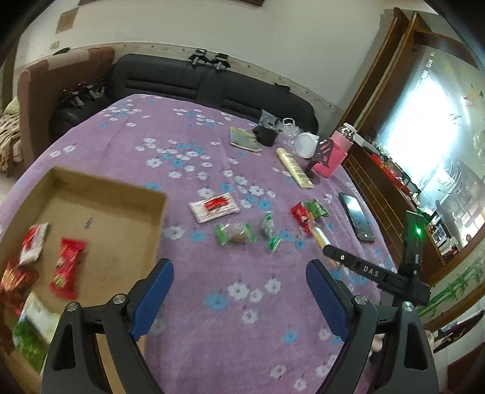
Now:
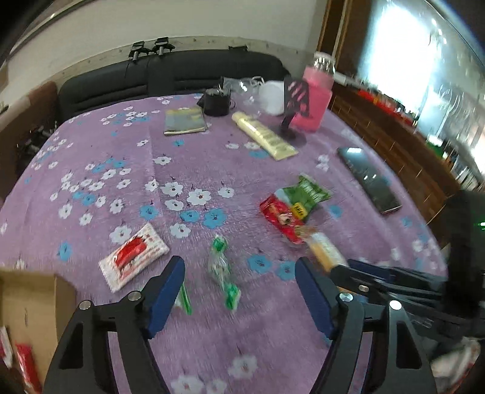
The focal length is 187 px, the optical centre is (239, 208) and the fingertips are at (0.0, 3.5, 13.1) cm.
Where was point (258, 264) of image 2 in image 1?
[285, 235]
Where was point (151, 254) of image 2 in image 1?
[230, 209]
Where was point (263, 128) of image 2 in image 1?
[296, 164]
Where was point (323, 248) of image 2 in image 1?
[322, 236]
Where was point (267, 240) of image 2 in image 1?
[291, 225]
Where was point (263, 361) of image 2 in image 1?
[284, 287]
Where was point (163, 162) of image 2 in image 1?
[233, 162]
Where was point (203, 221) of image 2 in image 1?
[258, 203]
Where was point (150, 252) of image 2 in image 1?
[230, 207]
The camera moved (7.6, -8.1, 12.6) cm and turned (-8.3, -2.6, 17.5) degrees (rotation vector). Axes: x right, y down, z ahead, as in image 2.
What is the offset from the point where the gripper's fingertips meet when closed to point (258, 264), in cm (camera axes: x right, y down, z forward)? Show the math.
In image 1: (285, 235)
Lens distortion: small
Corrected for the turn = (285, 235) rotated by (8.3, 2.6, -17.5) degrees = (296, 192)
Shift in y = 192 - 264 = -72 px
Pixels from centre = 192 - 208 = -16 px
Depth = (focal length * move down - pixels from centre * move ahead) / shift = (187 * (-8.1) - (-16) * 12.6) / (-72) = (-1514.7 - (-201.6)) / (-72) = -1313.1 / (-72) = 18.2 cm
Right of the camera: about 1.9 cm
Down from the camera: about 5.7 cm
From the fingertips = (right, down, depth) - fingertips = (1.9, 5.7, 18.2) - (0.0, 3.5, 13.1) = (1.9, 2.2, 5.1) cm
Would the fingertips close on that exact spot? no
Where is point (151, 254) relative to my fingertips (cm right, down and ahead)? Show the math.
In image 1: (230, 209)
Lens distortion: too large to triangulate
Depth by eye: about 15.7 cm
Right of the camera: about -8.2 cm
Down from the camera: about 4.2 cm
From the fingertips = (right, down, depth) - fingertips = (-8.2, 4.2, 15.7) - (0.0, 3.5, 13.1) = (-8.2, 0.7, 2.6) cm
Would the fingertips close on that exact spot? no
